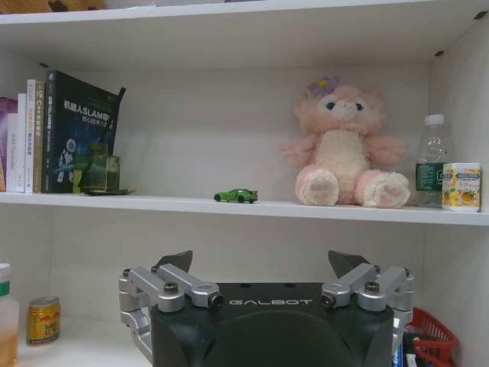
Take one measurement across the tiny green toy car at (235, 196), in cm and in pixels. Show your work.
Physical size ≈ 8.0 cm
Edges: (214, 196), (257, 196)
Size in the image = 257 - 214 = 43 px
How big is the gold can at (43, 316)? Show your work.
Physical size ≈ 9.6 cm
Edges: (43, 297), (43, 342)
Size in the image = 342 - 297 = 45 px
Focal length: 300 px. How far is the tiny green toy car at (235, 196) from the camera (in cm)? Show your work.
Distance = focal length * physical size / size in the image = 300 * 8.0 / 43 = 55.8 cm
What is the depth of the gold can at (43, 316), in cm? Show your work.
Distance = focal length * physical size / size in the image = 300 * 9.6 / 45 = 64.0 cm
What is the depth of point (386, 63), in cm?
67.5
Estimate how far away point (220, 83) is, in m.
0.748
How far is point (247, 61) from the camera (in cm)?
69.3
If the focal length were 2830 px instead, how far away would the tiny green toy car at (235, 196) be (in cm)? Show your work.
Distance = focal length * physical size / size in the image = 2830 * 8.0 / 43 = 526.5 cm
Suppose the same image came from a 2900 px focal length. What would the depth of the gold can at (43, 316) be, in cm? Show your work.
Distance = focal length * physical size / size in the image = 2900 * 9.6 / 45 = 618.7 cm
